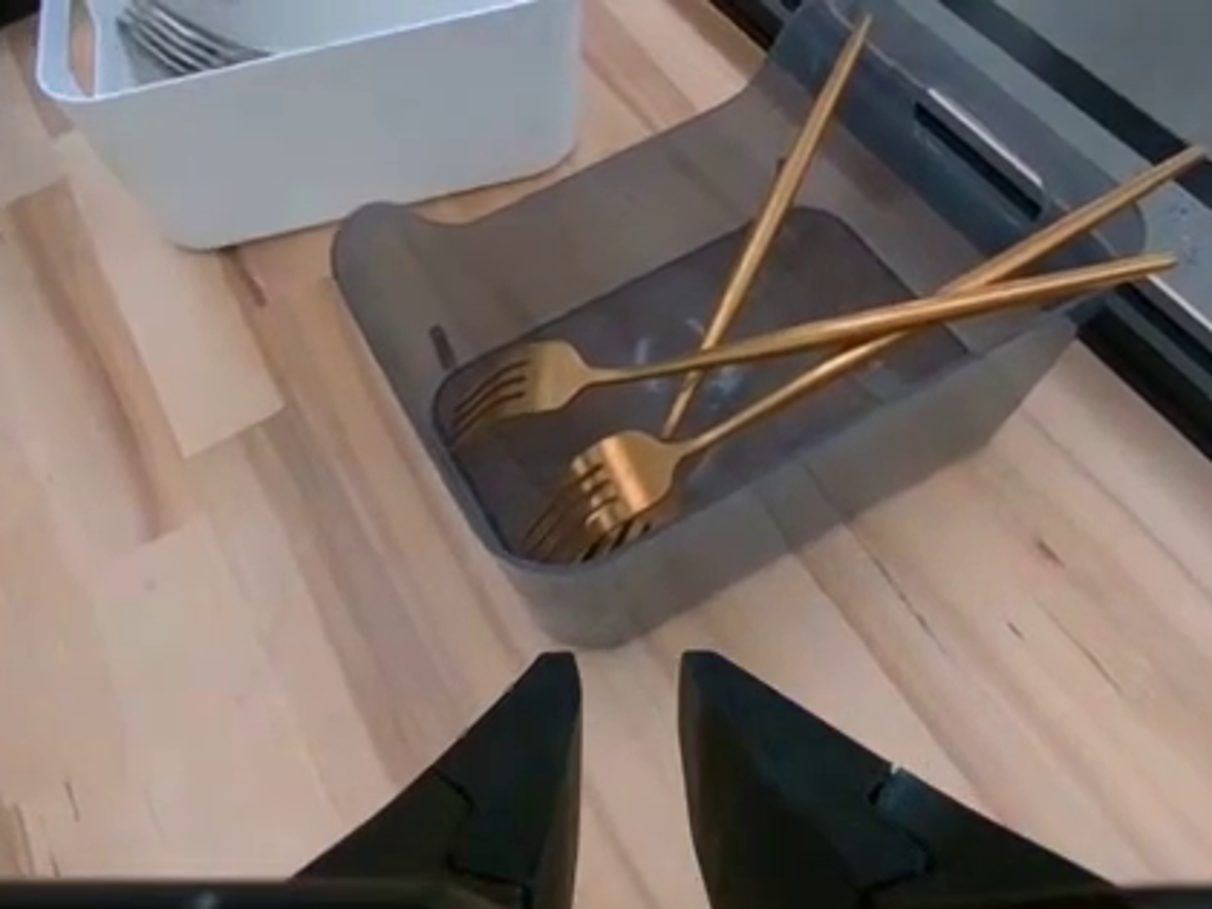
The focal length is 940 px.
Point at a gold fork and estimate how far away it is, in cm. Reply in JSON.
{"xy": [601, 515], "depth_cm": 28.1}
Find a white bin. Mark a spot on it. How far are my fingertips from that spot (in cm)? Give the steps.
Where the fingertips would meet: at (643, 687), depth ≈ 10.9 cm
White bin: at (408, 99), depth ≈ 33.5 cm
Ahead = object depth − fingertip depth = 33.5 − 10.9 = 22.6 cm
Right of the fingertips ≈ -6.2 cm
Down from the fingertips ≈ -17.2 cm
Distance = √(ahead² + right² + down²) = √(22.6² + (-6.2)² + (-17.2)²) = 29.1 cm
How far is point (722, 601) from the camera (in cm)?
29.4
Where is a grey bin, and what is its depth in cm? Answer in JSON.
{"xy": [595, 264], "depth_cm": 33.7}
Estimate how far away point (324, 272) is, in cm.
37.6
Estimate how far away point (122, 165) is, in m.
0.341
